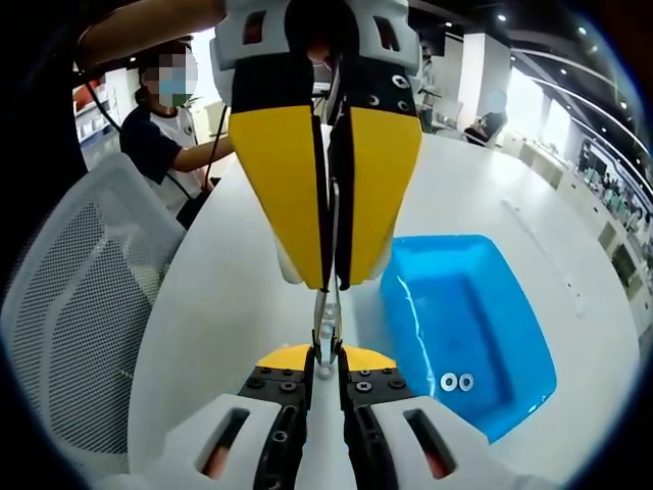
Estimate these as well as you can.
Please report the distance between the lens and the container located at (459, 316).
about 0.169 m
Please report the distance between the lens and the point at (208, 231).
about 0.253 m
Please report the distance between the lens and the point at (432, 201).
about 0.309 m
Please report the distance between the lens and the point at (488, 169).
about 0.461 m
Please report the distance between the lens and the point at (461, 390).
about 0.120 m
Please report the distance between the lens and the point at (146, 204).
about 0.197 m
